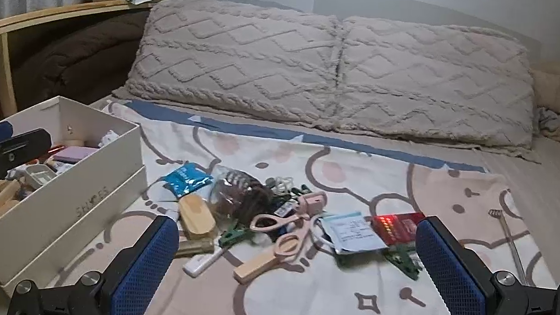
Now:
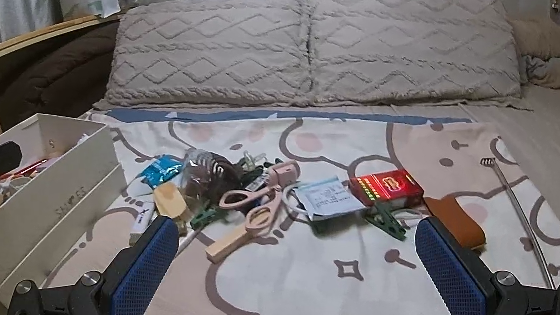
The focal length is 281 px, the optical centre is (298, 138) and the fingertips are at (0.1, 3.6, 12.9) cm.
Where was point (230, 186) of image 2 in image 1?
[261, 210]
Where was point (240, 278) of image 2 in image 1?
[267, 301]
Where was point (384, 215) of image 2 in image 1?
[402, 254]
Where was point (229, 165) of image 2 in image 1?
[263, 189]
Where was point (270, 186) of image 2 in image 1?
[298, 215]
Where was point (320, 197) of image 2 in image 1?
[346, 232]
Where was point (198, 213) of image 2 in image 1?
[226, 231]
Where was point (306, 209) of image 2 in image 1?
[332, 241]
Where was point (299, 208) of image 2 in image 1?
[324, 239]
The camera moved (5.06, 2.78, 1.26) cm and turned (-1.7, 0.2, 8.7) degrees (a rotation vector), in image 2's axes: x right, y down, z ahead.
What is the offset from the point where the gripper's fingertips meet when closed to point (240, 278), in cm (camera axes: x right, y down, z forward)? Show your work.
Match in image 1: (267, 301)
Lens distortion: too large to triangulate
Estimated depth ≈ 25.1 cm
Right of the camera ≈ -5.8 cm
Down from the camera ≈ 14.0 cm
Offset = (right, down, depth) - fingertips = (-5.8, 14.0, 25.1) - (0.1, 3.6, 12.9) = (-5.9, 10.4, 12.2) cm
Would closing now pinch that exact spot? no
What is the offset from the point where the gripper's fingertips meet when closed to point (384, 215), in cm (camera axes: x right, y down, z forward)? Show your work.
Match in image 1: (402, 254)
Lens distortion: too large to triangulate
Estimated depth ≈ 29.9 cm
Right of the camera ≈ 9.7 cm
Down from the camera ≈ 8.7 cm
Offset = (right, down, depth) - fingertips = (9.7, 8.7, 29.9) - (0.1, 3.6, 12.9) = (9.6, 5.1, 17.0) cm
Would closing now pinch that exact spot? no
